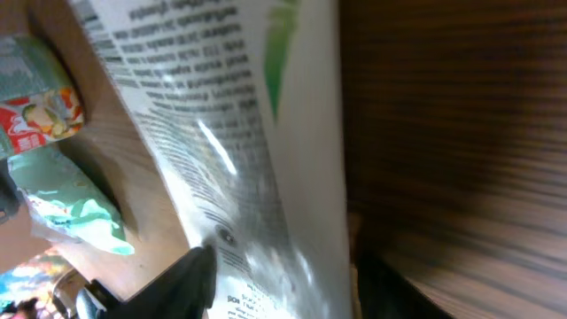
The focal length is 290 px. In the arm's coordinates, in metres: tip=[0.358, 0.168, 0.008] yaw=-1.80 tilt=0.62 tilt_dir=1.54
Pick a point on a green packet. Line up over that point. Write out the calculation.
Green packet: pixel (73, 207)
Spot straight below the gripper: (284, 258)
Offset right in the image ≈ -0.182 m
Offset up in the image ≈ -0.062 m, after correcting for the viewing angle (in raw pixels, the point is above the landing spot)
Image right, in the arm's axes = (cos(yaw), sin(yaw)) = (cos(-1.80), sin(-1.80)) = (-0.227, -0.974)
Image up, in the arm's axes = (-sin(yaw), cos(yaw)) = (0.974, -0.227)
Move = offset right × image right + offset up × image up = -0.182 × (-0.227, -0.974) + (-0.062) × (0.974, -0.227) = (-0.019, 0.191) m
Target = tip + move = (0.358, 0.168) + (-0.019, 0.191) = (0.339, 0.359) m
Length of the move = √((-0.019)² + 0.191²) = 0.192 m
Already lined up (within 0.02 m)? 0.192 ≥ 0.02, so no
